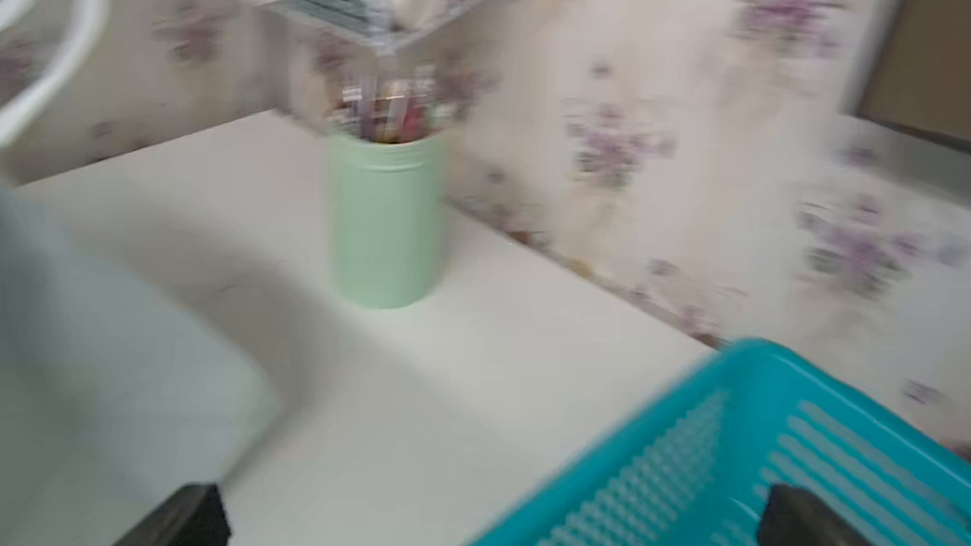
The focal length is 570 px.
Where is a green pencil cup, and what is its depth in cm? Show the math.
Pixel: (384, 176)
Endpoints: (331, 220), (444, 220)
Span in the image = 444 - 331 = 113 px
Actual span ≈ 9.9 cm
Distance = focal length * actual span / span in the image = 570 * 9.9 / 113 = 49.9 cm
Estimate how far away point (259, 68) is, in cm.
85.6
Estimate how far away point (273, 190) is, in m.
0.666
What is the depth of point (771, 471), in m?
0.380
